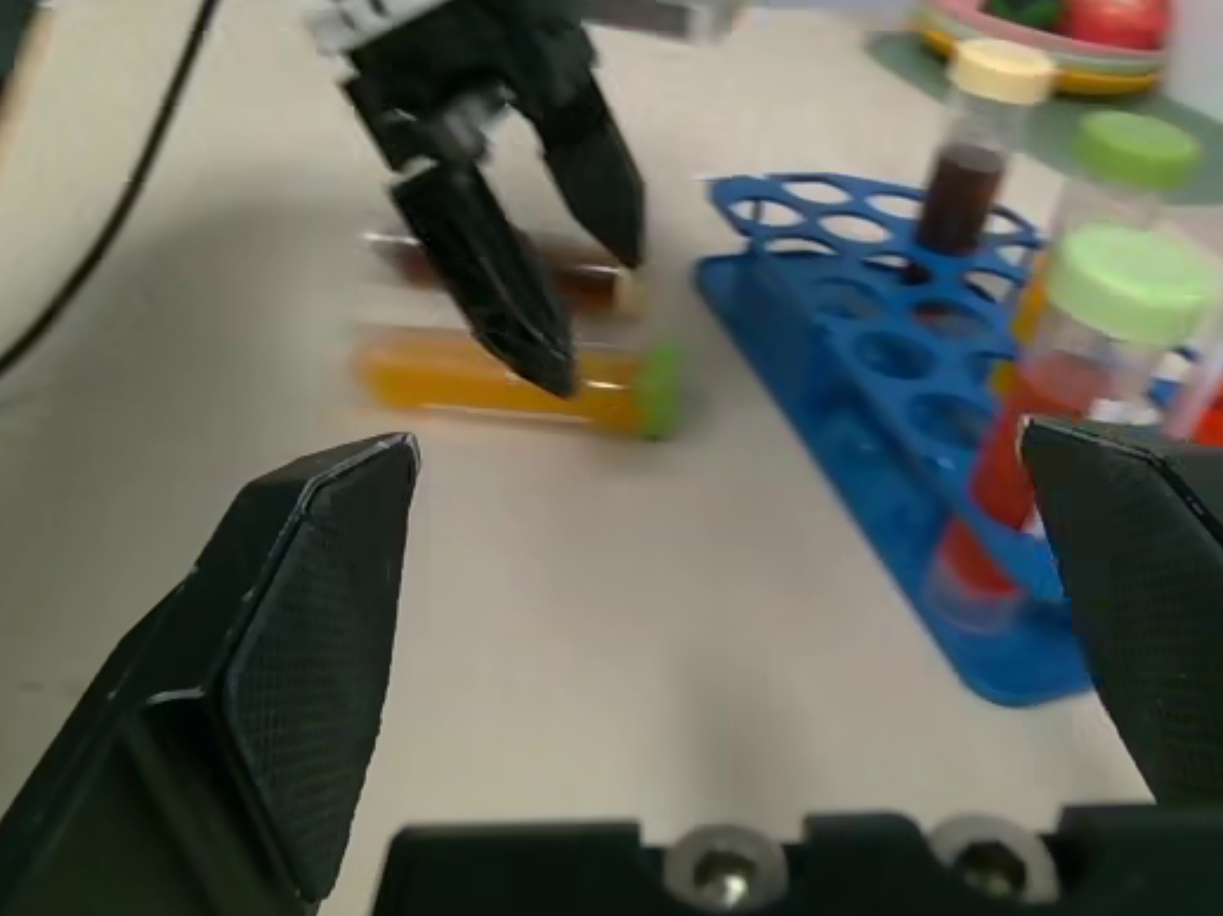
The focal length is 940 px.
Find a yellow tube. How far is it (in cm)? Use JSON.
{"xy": [411, 369], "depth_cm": 29.9}
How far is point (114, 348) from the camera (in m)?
0.31
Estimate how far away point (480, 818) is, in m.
0.20
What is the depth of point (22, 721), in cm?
20.5
